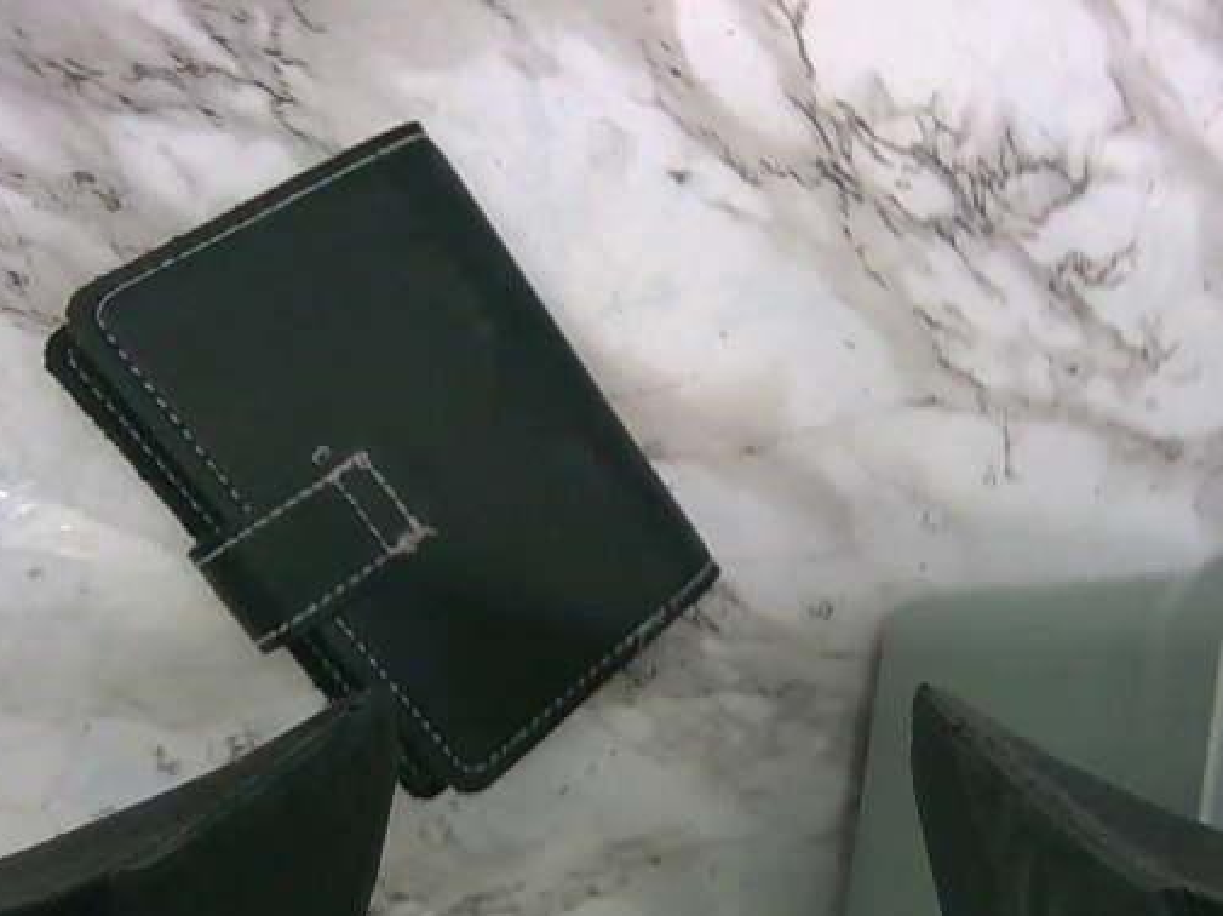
1. Width of the card holder please. Use a full sentence.
A grasp on the card holder requires a jaw opening of about 0.103 meters.
